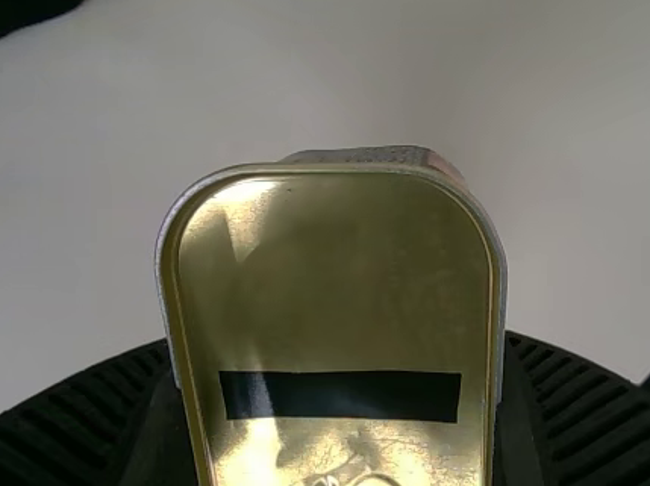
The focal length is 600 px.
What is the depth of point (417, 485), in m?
0.102
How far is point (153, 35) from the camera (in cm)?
23.1
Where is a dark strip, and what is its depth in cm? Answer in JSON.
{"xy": [338, 394], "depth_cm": 9.9}
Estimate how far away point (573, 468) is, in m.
0.079
